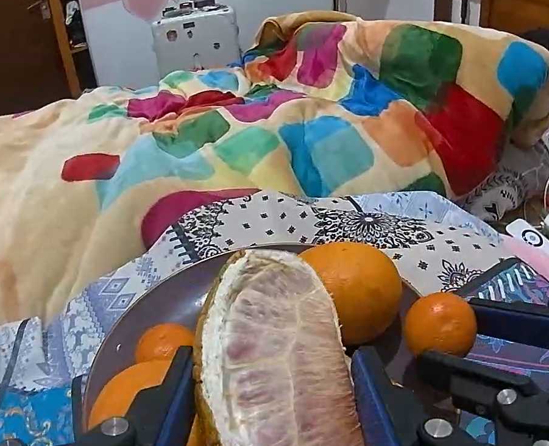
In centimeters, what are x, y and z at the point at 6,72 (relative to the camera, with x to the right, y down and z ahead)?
(-168.7, -100.9, 178.8)

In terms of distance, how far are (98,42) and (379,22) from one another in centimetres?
149.1

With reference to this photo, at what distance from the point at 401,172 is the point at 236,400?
426 millimetres

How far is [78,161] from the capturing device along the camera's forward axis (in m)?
0.481

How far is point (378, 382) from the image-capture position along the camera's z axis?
0.092m

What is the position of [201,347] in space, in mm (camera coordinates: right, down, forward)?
(-21, 35, 102)

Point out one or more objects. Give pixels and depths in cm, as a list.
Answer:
- large pomelo wedge (295, 404): 9.5 cm
- dark brown plate (168, 294): 23.1 cm
- colourful quilt (216, 136): 53.4 cm

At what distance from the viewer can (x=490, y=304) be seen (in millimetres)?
145

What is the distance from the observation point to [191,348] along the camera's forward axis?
11.0 centimetres

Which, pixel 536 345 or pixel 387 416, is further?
pixel 536 345

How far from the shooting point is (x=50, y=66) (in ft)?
6.254

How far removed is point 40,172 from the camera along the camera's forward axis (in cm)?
46.0

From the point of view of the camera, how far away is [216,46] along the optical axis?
1.459 metres

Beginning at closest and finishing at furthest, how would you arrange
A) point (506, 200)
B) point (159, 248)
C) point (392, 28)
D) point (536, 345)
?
point (536, 345), point (159, 248), point (506, 200), point (392, 28)

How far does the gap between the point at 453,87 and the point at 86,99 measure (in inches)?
29.12

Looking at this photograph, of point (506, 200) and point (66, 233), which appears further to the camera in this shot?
point (506, 200)

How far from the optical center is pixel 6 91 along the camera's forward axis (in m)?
1.851

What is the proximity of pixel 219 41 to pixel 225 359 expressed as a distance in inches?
62.81
